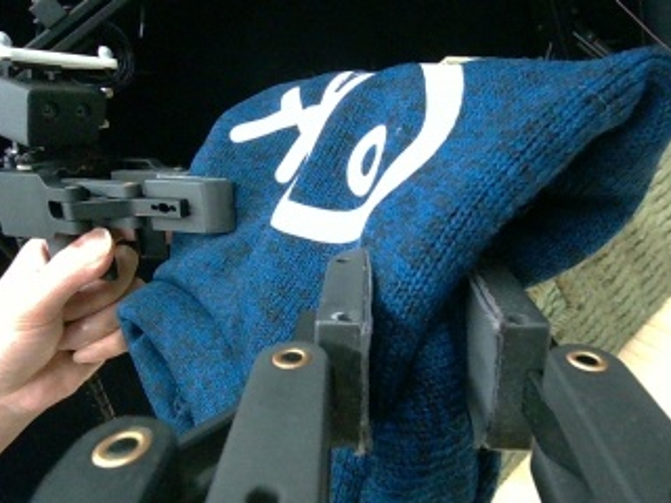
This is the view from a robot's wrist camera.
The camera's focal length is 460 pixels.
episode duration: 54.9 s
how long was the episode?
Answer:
The episode lasted 54.9 s.
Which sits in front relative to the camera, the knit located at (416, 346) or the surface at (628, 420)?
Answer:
The surface at (628, 420)
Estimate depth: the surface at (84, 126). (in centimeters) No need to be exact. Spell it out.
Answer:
Twenty-six centimetres
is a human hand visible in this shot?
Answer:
yes, on the left
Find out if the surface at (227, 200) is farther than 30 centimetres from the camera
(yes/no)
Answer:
No
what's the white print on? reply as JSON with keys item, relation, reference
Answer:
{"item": "white print", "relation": "on", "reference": "blue knit fabric"}
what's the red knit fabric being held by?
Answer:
The knit fabric is blue, not red, and it's held by grippers.
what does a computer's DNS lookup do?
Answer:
It translates a domain name into an IP address.
